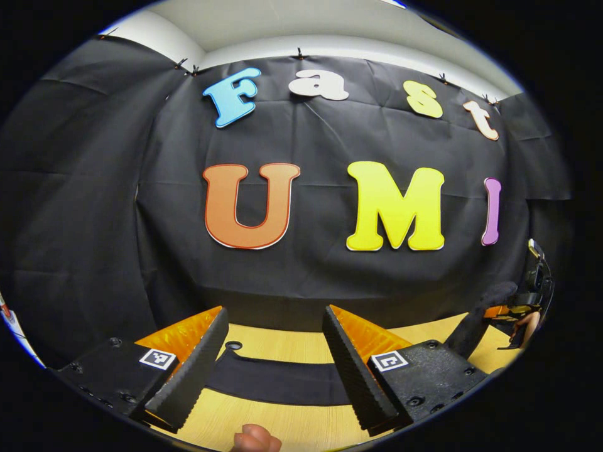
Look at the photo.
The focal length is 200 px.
Operator: Give me the range from the camera to the jeans at (277, 379). Report lengths in meters.
Robot: 0.400 meters
Operator: Give me the range from the camera to the surface at (149, 193). Report lengths in meters.
Robot: 0.603 meters
Operator: Give me the range from the camera to the surface at (233, 349). Report lengths in meters.
Robot: 0.515 meters
Operator: Give me the range from the camera to the surface at (209, 168). Report lengths in meters.
Robot: 0.615 meters
Operator: Give me the range from the camera to the surface at (421, 130). Report lengths in meters.
Robot: 0.622 meters
Operator: Give me the range from the camera to the surface at (436, 216). Report lengths in meters.
Robot: 0.604 meters
Operator: From this vantage point, how far off is the surface at (174, 107)? Report lengths in meters.
Robot: 0.619 meters
Operator: What's the z-distance of the surface at (228, 249) from the camera? Report lengths in meters.
Robot: 0.624 meters
